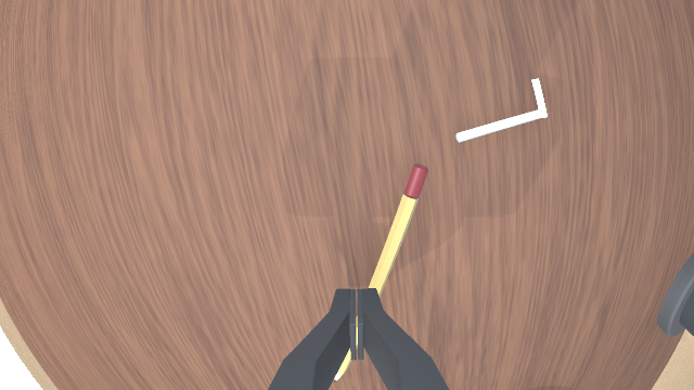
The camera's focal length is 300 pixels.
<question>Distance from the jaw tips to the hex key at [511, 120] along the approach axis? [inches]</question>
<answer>0.5 inches.</answer>
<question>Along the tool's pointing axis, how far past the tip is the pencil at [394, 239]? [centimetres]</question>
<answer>1.2 centimetres.</answer>
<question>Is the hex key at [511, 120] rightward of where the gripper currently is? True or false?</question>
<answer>True.</answer>
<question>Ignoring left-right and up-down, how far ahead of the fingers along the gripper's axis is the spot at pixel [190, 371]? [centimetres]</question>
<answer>2.3 centimetres.</answer>
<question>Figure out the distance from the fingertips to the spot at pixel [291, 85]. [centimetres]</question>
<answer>10.7 centimetres.</answer>
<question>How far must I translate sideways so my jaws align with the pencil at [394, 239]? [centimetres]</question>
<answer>Right: 1.7 centimetres.</answer>
